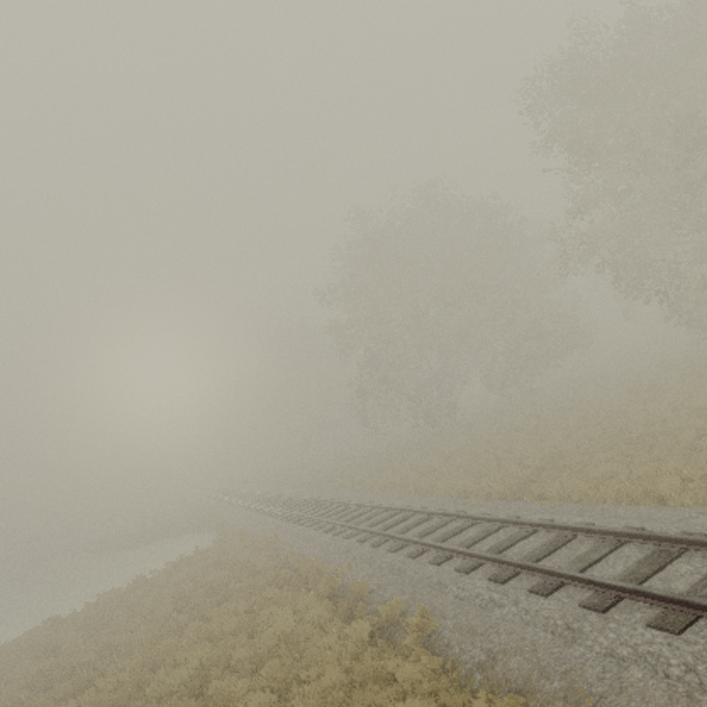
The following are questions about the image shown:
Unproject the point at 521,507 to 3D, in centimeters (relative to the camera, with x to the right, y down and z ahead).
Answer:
(453, 415, 1425)

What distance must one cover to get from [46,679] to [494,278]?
34469mm

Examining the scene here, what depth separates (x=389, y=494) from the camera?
921 inches

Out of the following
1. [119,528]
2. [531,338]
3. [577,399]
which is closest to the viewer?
[577,399]

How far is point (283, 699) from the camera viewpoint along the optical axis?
9837mm

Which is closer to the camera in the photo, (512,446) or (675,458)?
(675,458)

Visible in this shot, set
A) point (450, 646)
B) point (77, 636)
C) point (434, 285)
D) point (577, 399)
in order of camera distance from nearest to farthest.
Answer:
point (450, 646)
point (77, 636)
point (577, 399)
point (434, 285)

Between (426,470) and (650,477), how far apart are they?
48.7ft

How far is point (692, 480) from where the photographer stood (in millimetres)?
12417

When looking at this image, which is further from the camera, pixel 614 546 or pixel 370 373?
pixel 370 373

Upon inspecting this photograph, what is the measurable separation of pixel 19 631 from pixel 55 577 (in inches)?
889

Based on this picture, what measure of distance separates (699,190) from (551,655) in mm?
18817

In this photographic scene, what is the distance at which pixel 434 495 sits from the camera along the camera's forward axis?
2024 cm

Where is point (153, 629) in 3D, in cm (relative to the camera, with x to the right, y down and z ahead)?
(-611, 854, 1686)

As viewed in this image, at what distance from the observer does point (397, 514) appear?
18347 mm

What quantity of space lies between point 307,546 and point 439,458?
939 centimetres

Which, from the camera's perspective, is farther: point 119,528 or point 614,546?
point 119,528

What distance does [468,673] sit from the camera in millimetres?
8077

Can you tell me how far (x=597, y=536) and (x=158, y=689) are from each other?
10079mm
